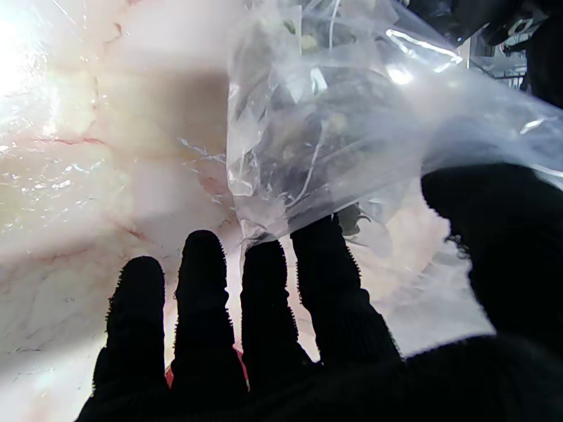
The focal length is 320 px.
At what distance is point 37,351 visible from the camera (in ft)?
0.614

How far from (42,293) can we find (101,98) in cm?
12.5

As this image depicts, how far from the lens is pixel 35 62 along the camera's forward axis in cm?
16.8

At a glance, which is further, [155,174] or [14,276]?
[155,174]

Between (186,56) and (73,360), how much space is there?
227 mm

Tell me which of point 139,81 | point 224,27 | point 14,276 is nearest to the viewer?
point 14,276

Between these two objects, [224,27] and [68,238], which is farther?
[224,27]

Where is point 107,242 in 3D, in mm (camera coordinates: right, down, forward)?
(-118, 21, 210)

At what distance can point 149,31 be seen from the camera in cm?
21.5

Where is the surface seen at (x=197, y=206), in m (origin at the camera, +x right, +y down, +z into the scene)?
(-0.070, -0.004, 0.264)

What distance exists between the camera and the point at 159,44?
0.221 m

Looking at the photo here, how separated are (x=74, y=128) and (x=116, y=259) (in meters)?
0.090

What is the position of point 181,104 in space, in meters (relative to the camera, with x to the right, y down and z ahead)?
(-0.076, -0.081, 0.240)

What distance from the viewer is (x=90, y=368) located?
0.698ft

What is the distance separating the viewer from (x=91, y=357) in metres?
0.212

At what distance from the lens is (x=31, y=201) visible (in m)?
0.176

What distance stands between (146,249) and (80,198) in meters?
0.059

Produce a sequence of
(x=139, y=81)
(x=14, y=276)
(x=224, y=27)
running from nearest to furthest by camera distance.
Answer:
(x=14, y=276)
(x=139, y=81)
(x=224, y=27)

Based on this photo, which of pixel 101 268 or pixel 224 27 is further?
pixel 224 27

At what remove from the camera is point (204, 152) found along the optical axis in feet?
0.857

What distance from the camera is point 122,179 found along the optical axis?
0.698ft

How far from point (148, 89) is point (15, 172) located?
9.7 cm

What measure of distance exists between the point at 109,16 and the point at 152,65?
0.121 ft
